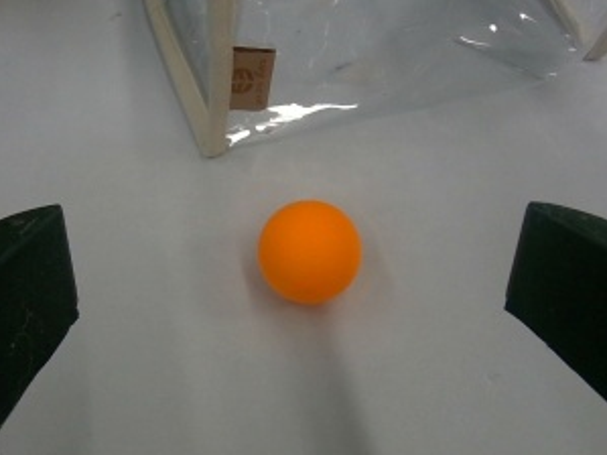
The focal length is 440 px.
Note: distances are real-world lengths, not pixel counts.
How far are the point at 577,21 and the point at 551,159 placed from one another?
10.9 centimetres

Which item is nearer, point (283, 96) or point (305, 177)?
point (305, 177)

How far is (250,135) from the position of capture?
0.225 m

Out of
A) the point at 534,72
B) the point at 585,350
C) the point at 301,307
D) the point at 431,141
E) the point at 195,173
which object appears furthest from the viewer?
the point at 534,72

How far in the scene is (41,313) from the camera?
0.071 m

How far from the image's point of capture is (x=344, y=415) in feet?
0.549

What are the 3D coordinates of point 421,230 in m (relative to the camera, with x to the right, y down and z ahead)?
(0.053, 0.001, 0.209)

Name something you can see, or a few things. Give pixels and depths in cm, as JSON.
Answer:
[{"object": "small brown tag", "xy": [252, 78], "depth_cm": 18.4}, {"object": "ball", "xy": [309, 252], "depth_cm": 16.2}]

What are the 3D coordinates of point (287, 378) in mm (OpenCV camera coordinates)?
(-7, 59, 171)

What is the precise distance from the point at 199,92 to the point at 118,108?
0.045 m

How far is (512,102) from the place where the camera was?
9.94 inches

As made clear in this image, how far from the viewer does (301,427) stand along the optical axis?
0.164m

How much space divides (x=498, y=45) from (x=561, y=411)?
0.203m

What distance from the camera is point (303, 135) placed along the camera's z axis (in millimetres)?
229

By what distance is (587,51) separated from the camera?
27.3 cm

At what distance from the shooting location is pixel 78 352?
16.7 centimetres

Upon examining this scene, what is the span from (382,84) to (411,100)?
0.018 meters

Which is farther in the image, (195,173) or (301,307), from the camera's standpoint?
(195,173)
